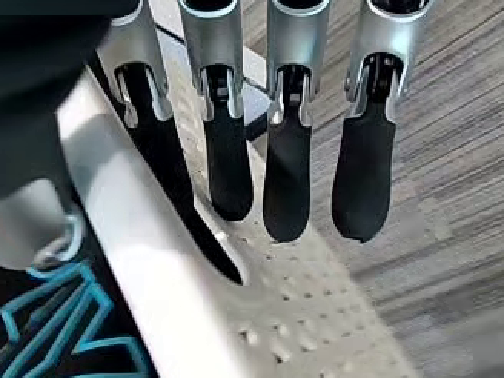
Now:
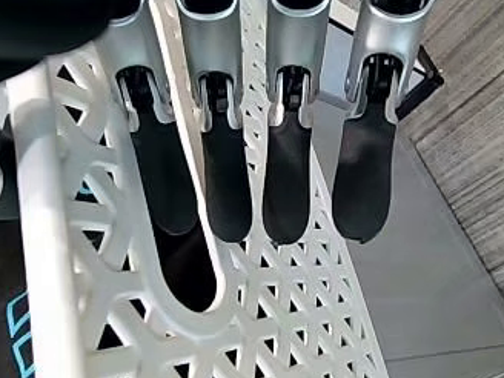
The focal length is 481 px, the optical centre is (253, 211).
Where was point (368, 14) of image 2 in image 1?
on the gripper
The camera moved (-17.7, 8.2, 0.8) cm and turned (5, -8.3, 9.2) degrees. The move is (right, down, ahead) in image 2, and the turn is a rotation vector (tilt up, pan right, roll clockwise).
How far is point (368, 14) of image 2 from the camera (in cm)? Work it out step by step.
Match in image 1: it moves with the camera, so can't triangulate
Depth ≈ 10.2 cm
